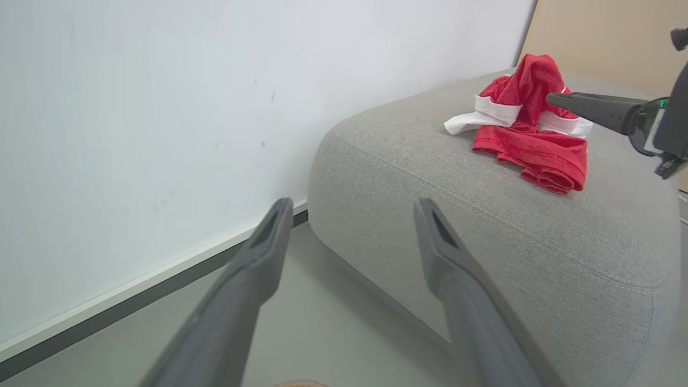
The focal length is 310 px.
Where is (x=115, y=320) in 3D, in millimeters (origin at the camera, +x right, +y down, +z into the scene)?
(-416, 232, 547)

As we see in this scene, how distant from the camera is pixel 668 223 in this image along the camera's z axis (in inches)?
13.93

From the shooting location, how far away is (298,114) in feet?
2.092

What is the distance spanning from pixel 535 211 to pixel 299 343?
1.457 ft

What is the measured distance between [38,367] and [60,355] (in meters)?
0.032

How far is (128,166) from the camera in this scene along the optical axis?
1.500ft

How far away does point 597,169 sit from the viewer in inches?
16.42

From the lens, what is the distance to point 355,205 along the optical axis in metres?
0.494

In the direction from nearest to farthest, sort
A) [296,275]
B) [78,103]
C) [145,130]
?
1. [78,103]
2. [145,130]
3. [296,275]

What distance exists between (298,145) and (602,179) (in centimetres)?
53.9

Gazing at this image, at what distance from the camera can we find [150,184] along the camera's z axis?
493 millimetres

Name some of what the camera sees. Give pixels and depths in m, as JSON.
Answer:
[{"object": "wall", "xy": [136, 83], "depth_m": 0.417}]

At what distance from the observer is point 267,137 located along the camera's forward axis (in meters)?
0.609

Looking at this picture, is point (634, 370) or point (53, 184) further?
point (53, 184)

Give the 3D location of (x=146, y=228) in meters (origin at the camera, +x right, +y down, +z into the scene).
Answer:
(-0.337, 0.061, 0.521)

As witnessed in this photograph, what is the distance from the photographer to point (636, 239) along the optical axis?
328 millimetres

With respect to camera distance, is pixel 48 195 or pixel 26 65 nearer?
pixel 26 65

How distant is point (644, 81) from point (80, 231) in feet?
4.846
